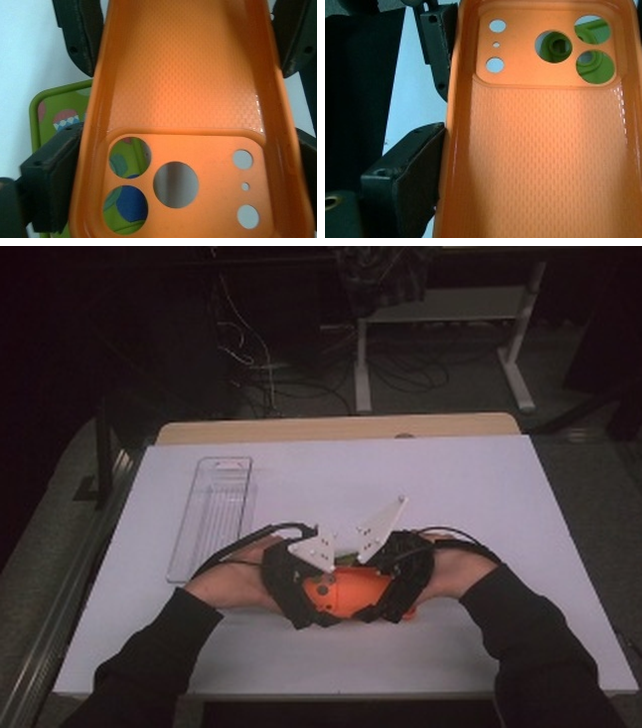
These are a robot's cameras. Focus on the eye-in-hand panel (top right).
How far do you reckon the case located at [548, 174] is from the point at [635, 45]?
A) 8.2 inches
B) 2.3 inches
C) 4.4 inches
D) 1.3 inches
=> B)
What's the distance between the point at [599, 220] and the point at [341, 110]?
A) 9.7 inches
B) 17.0 inches
=> A)
Now find how far the point at [516, 1] is from the point at [348, 131].
A) 8.1 inches
B) 36.1 inches
C) 17.1 inches
=> A)
Of the two, the case located at [548, 174] and the point at [348, 131], which is closest to the camera?
A) the point at [348, 131]
B) the case located at [548, 174]
=> B)
